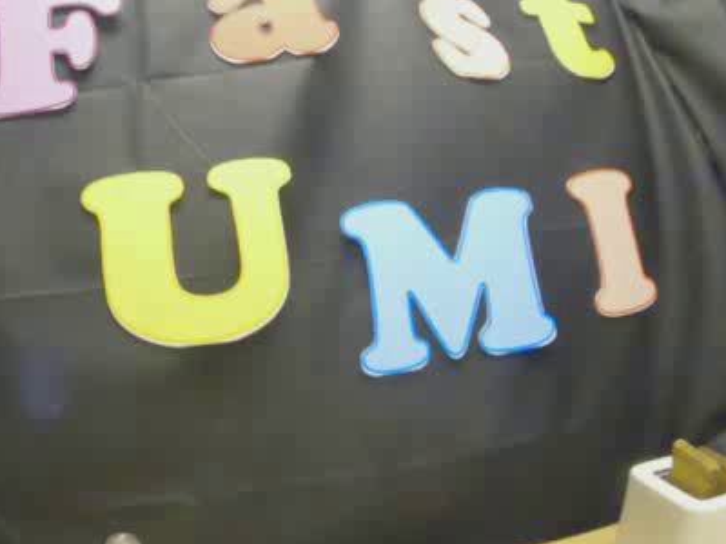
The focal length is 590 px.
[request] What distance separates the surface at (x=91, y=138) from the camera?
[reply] About 92.3 centimeters
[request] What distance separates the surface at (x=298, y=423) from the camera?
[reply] About 92.5 centimeters
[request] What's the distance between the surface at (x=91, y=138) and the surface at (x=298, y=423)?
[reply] About 67.1 centimeters
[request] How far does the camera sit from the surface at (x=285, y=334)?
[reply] About 94.5 centimeters
